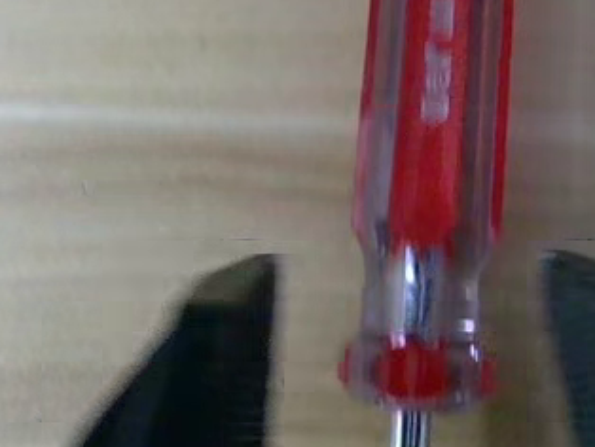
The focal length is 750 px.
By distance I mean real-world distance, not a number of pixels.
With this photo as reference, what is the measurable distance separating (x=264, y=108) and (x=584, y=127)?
0.05 metres

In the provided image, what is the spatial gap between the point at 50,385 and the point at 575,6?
11.1 cm

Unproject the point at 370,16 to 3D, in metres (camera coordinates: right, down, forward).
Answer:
(0.012, -0.034, 0.120)

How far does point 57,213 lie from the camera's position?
0.14 metres

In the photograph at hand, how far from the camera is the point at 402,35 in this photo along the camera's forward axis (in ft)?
0.37

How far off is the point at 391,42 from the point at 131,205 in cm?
5.4

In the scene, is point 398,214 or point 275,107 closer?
point 398,214

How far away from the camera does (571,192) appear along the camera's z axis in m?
0.12

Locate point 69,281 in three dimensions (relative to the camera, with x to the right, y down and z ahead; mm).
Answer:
(-40, 10, 134)

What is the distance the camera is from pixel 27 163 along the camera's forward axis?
141mm

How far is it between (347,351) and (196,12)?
0.07 meters

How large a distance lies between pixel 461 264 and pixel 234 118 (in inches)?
1.98

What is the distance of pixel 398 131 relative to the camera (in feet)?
0.36

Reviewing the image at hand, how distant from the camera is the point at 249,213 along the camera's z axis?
0.421ft

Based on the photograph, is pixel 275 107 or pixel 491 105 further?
pixel 275 107

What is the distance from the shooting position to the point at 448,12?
11.1 cm

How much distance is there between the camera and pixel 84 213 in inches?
5.37

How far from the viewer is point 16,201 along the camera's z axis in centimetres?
14.0

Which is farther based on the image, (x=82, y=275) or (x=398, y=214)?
(x=82, y=275)

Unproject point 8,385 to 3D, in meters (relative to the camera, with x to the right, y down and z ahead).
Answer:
(-0.050, 0.028, 0.132)

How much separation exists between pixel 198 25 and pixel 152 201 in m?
0.03
